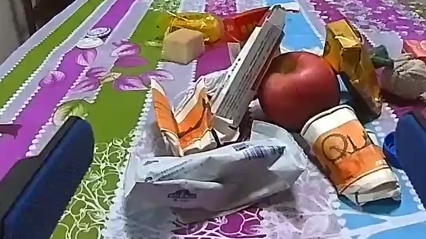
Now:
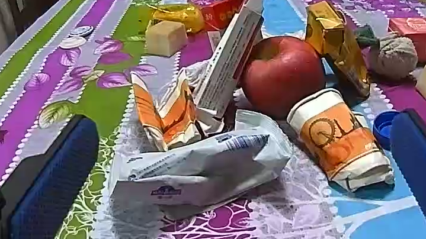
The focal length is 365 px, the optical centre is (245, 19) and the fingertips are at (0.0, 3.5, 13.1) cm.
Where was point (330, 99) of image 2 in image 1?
[344, 115]
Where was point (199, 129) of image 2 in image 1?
[215, 137]
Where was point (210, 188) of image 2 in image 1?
[224, 194]
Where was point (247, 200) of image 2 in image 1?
[259, 208]
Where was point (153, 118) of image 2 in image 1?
[170, 122]
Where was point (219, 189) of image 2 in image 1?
[233, 196]
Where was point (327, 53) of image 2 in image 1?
[343, 71]
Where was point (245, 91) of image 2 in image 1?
[261, 102]
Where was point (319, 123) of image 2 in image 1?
[332, 138]
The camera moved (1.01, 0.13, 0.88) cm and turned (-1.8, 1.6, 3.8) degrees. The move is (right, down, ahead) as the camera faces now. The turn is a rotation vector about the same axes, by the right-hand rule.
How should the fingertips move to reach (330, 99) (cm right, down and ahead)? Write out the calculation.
Same point in image 1: (344, 115)
Lens distortion: small
Corrected for the turn = (344, 115) rotated by (1.8, -1.6, -3.8) degrees = (338, 96)
Parallax in x = 338 - 330 = 8 px, too small to triangulate
Depth ≈ 27.7 cm
Right of the camera ≈ 6.7 cm
Down from the camera ≈ 6.2 cm
From the fingertips = (right, down, depth) - fingertips = (6.7, 6.2, 27.7) - (0.0, 3.5, 13.1) = (6.7, 2.7, 14.6) cm
Between the fingers? no
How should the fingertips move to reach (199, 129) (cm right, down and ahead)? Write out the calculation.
Same point in image 1: (215, 137)
Lens distortion: small
Corrected for the turn = (215, 137) rotated by (1.8, -1.6, -3.8) degrees = (213, 127)
Parallax in x = 213 - 199 = 14 px
Pixels from centre = 213 - 245 = -32 px
Depth = (focal length × move right - pixels from centre × move ahead) / parallax = (365 × 1.01 - (-32) × 0.88) / 14 = (368.65 - (-28.16)) / 14 = 396.81 / 14 = 28.3 cm
Right of the camera ≈ -3.7 cm
Down from the camera ≈ 8.9 cm
From the fingertips = (right, down, depth) - fingertips = (-3.7, 8.9, 28.3) - (0.0, 3.5, 13.1) = (-3.7, 5.4, 15.2) cm
Between the fingers? no
